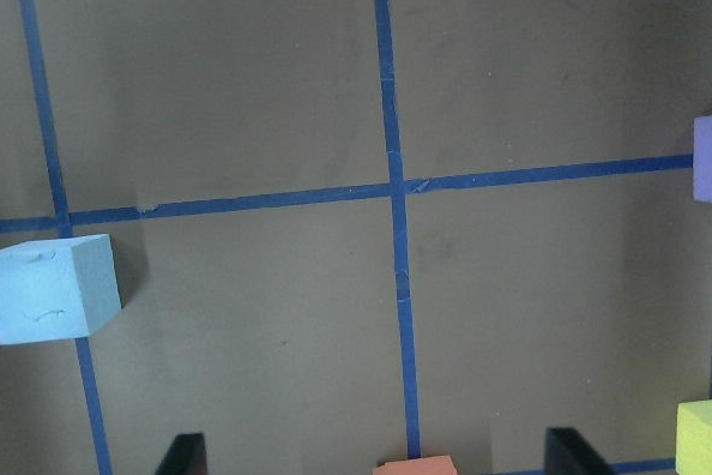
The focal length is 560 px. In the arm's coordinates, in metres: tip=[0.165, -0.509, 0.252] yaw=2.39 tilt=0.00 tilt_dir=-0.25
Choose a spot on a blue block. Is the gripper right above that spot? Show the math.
Blue block: pixel (53, 287)
Where the gripper would land: (349, 281)
Error right in the image ≈ -0.188 m
Error up in the image ≈ 0.012 m
Image right, in the arm's axes = (cos(yaw), sin(yaw)) = (cos(2.39), sin(2.39)) = (-0.731, 0.683)
Image up, in the arm's axes = (-sin(yaw), cos(yaw)) = (-0.683, -0.731)
Move = error right × image right + error up × image up = -0.188 × (-0.731, 0.683) + 0.012 × (-0.683, -0.731) = (0.129, -0.137) m
New position = tip + move = (0.165, -0.509) + (0.129, -0.137) = (0.294, -0.646) m
Length of the move = √(0.129² + (-0.137)²) = 0.188 m
Lined up (within 0.02 m)? 0.188 ≥ 0.02, so no
